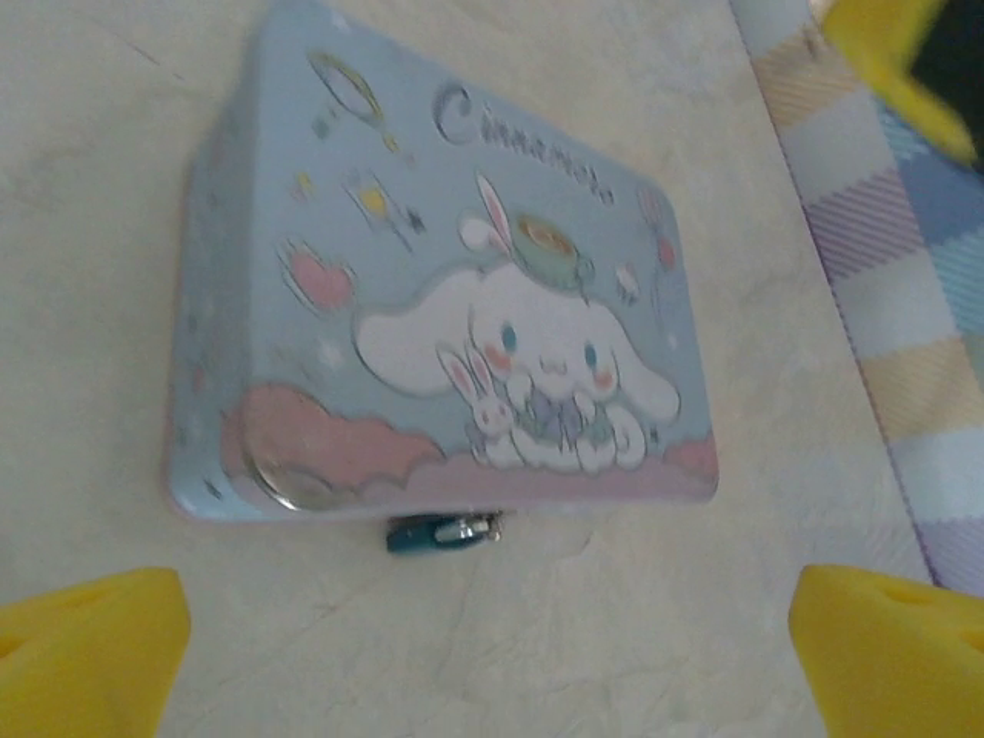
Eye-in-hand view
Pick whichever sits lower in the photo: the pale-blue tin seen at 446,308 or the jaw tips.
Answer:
the jaw tips
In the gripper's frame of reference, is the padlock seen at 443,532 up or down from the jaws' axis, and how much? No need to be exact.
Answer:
6 centimetres down
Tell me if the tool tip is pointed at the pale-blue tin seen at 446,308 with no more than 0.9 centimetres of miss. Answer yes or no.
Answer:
no
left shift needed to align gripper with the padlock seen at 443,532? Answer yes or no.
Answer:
yes
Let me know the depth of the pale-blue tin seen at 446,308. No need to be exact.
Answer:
~16 centimetres
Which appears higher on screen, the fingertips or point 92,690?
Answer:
the fingertips
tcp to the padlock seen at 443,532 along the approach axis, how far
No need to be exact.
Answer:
~8 centimetres
